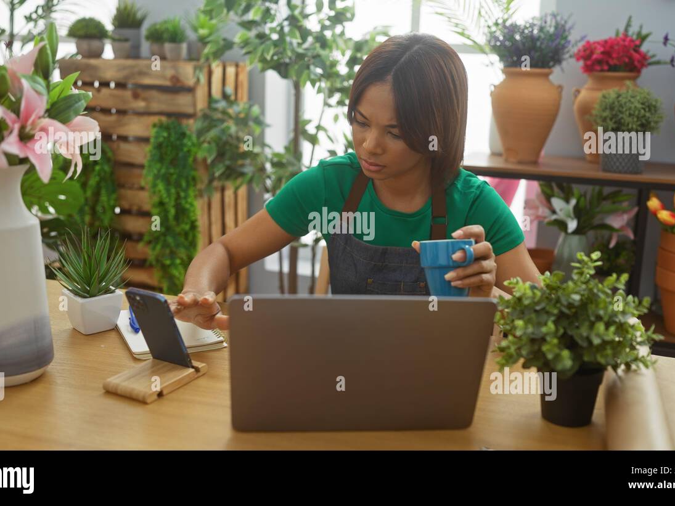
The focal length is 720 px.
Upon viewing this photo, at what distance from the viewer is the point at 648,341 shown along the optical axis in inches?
39.4

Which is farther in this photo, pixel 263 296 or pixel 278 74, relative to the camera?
pixel 278 74

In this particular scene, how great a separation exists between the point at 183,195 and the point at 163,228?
185 millimetres

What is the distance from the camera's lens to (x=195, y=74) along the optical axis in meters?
3.16

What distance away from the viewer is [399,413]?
3.26 feet

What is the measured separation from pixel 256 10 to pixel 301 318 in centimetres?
220

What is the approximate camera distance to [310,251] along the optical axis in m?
3.93

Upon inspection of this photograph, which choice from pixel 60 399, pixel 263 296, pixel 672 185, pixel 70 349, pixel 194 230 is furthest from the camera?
pixel 194 230

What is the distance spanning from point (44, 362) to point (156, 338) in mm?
174

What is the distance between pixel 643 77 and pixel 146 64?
2070mm

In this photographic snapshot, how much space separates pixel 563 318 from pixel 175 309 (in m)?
0.68

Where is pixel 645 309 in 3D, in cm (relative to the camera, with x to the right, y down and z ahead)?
(41, 7, 96)

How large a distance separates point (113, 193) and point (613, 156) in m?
2.19

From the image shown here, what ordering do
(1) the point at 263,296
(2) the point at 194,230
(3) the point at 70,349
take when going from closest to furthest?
(1) the point at 263,296
(3) the point at 70,349
(2) the point at 194,230

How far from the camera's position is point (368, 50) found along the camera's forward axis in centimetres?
286

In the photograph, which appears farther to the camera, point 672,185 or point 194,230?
point 194,230

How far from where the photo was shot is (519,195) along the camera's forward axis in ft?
10.6

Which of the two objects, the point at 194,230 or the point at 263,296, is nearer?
the point at 263,296

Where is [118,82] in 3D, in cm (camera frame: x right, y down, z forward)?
(-100, -78, 331)

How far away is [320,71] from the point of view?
3.05 metres

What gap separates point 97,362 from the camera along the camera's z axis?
1.23 metres

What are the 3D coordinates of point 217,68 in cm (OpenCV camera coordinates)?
(-55, -84, 330)

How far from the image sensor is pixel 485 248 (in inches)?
47.0
